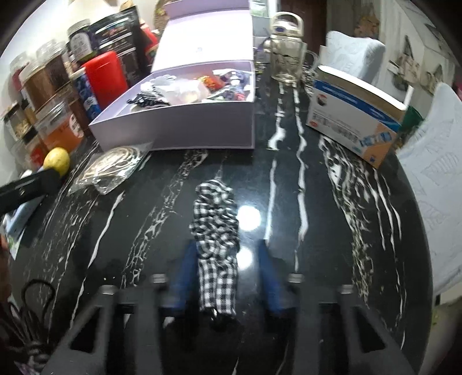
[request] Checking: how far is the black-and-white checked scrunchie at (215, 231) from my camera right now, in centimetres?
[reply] About 11.4 cm.
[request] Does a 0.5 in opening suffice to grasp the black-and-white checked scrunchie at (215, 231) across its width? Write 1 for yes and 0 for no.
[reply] 0
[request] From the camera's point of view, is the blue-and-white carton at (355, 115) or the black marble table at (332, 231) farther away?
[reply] That's the blue-and-white carton.
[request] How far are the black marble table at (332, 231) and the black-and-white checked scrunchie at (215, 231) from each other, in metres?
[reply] About 0.098 m.
